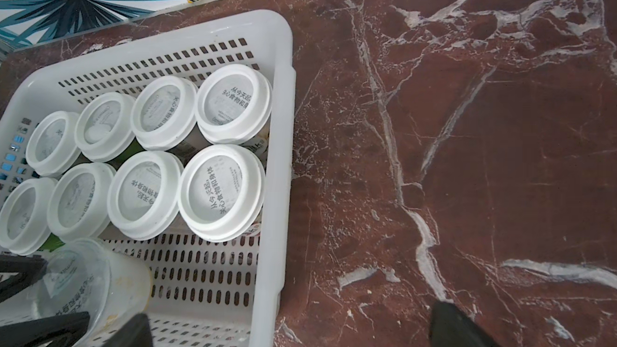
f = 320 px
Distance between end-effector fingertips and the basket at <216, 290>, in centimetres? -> 22.6 cm
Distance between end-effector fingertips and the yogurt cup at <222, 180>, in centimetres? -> 17.0 cm
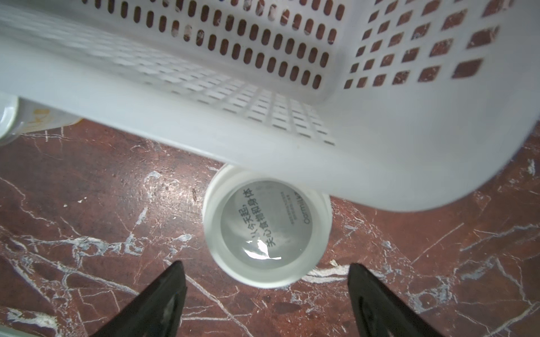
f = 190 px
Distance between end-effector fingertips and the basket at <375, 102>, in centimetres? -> 10.4 cm
